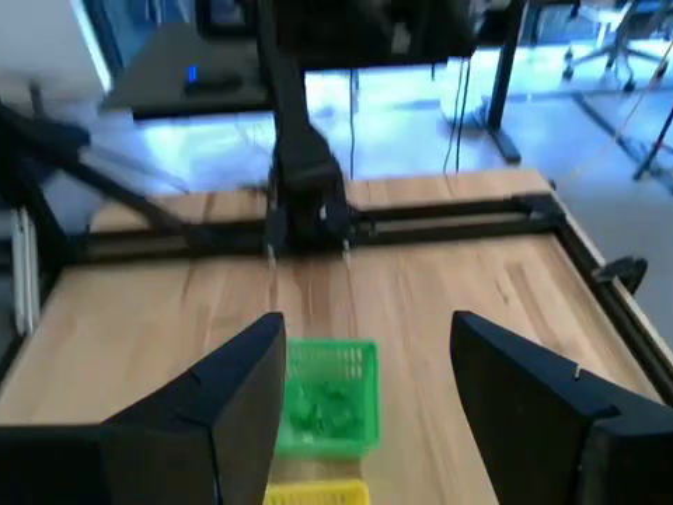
[request] What distance is the spot at pixel 48,45 from the camera at in centimetres?
[reply] 298.2 centimeters.
[request] The green basket at 321,407 is how far from the camera in centimetres?
[reply] 47.2 centimeters.
[request] Is the spot at pixel 447,234 less than 30 centimeters away from where the picture was taken? Yes or no?
[reply] No.
[request] Order the spot at pixel 398,418 and the spot at pixel 236,458 by distance to the camera: which is closest?
[reply] The spot at pixel 236,458.
[request] What's the z-distance of the spot at pixel 325,295 from the camera in centimetres?
[reply] 60.1 centimeters.
[request] distance from camera to the spot at pixel 299,218 in centimetres?
[reply] 63.0 centimeters.
